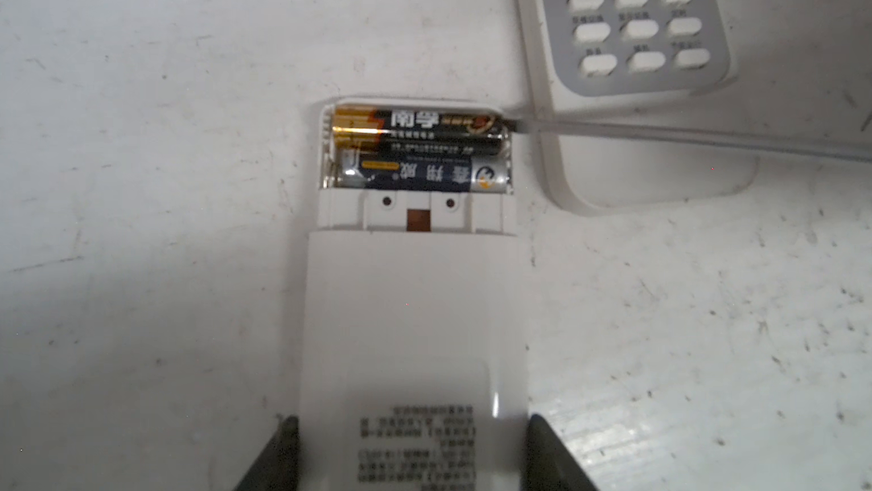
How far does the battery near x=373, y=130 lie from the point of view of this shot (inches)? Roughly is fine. The depth is 4 inches.
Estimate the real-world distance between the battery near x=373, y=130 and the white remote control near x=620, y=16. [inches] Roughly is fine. They're about 3 inches apart.
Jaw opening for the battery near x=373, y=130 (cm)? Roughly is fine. Somewhere near 1 centimeter.
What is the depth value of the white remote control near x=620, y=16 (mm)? 105 millimeters from the camera.
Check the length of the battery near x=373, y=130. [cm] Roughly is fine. 5 centimeters, roughly.
